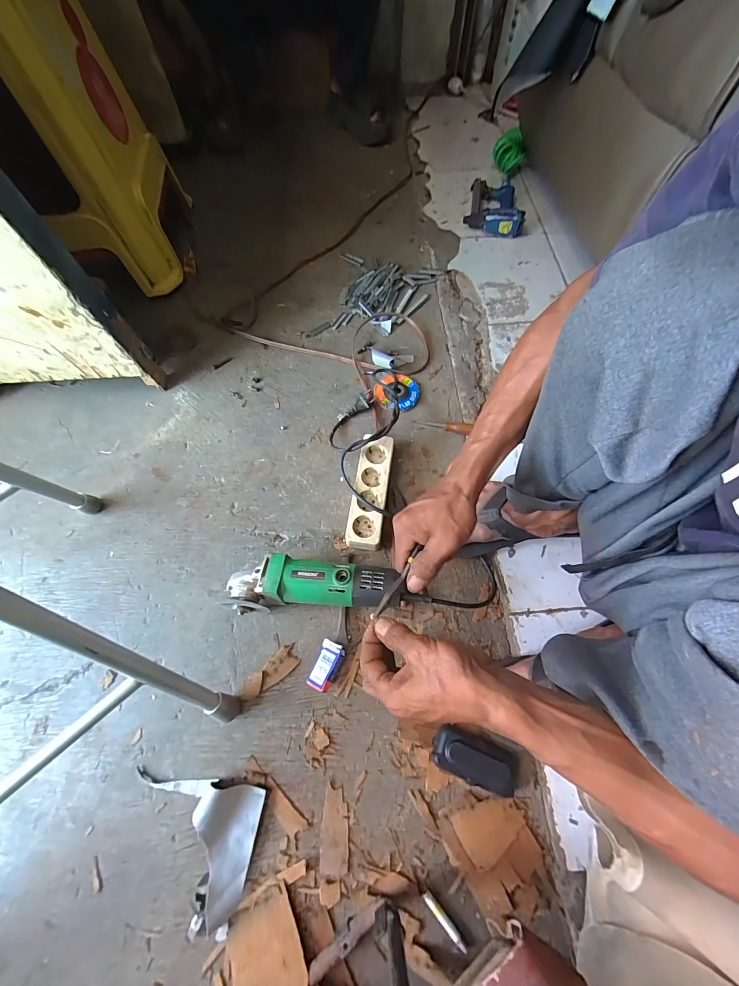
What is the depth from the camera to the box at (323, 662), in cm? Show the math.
Opposite edges: (337, 643), (316, 691)
Physical size parallel to the image plane ≈ 7.6 cm
Size in the image = √((337 - 316)² + (691 - 643)²) = 52 px
Focal length ≈ 360 px
Depth = focal length × physical size / size in the image = 360 × 7.6 / 52 = 52.6 cm
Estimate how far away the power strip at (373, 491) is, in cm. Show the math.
Opposite edges: (383, 437), (365, 550)
Physical size parallel to the image plane ≈ 19.7 cm
Size in the image = √((383 - 365)² + (550 - 437)²) = 114 px
Depth = focal length × physical size / size in the image = 360 × 19.7 / 114 = 62.2 cm
